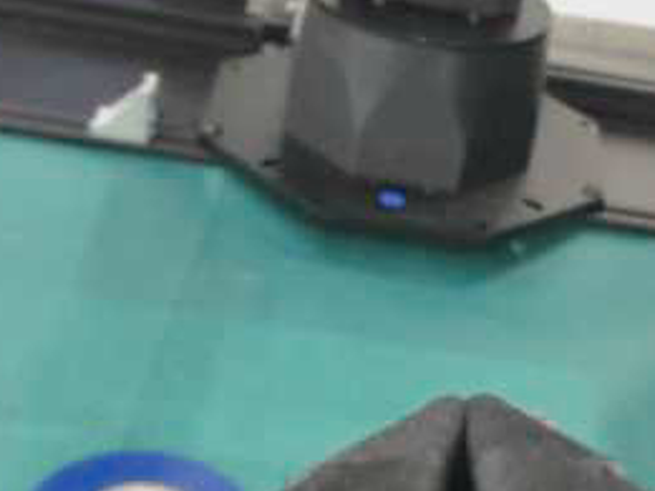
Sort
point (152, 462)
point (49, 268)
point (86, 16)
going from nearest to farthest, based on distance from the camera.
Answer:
point (152, 462), point (49, 268), point (86, 16)

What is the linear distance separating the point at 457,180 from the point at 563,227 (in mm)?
62

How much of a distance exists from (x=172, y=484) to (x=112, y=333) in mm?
126

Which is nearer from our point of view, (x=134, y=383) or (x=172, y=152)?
(x=134, y=383)

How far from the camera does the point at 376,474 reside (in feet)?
0.424

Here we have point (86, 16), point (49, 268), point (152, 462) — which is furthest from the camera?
point (86, 16)

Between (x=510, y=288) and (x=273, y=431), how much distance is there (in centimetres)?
16.7

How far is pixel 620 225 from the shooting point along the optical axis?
814 millimetres

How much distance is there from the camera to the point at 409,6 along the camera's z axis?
2.523ft

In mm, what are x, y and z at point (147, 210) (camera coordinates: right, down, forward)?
(-83, -16, 773)

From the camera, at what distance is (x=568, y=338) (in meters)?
0.718

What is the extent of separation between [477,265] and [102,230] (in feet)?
0.564

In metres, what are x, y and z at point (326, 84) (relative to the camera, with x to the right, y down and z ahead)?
(0.000, -0.075, 0.780)

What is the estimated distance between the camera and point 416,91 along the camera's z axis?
2.488 ft

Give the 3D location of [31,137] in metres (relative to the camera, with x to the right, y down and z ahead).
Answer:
(-0.143, -0.052, 0.822)

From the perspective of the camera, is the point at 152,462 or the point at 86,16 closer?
the point at 152,462

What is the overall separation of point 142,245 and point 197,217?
3.9 centimetres

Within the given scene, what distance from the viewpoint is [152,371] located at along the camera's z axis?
66.0 cm

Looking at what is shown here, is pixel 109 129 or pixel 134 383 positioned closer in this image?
pixel 134 383

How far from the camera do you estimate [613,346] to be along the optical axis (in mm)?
718

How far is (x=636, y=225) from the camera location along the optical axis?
814mm

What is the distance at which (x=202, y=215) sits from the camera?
77.7 cm

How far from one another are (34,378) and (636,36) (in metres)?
0.715
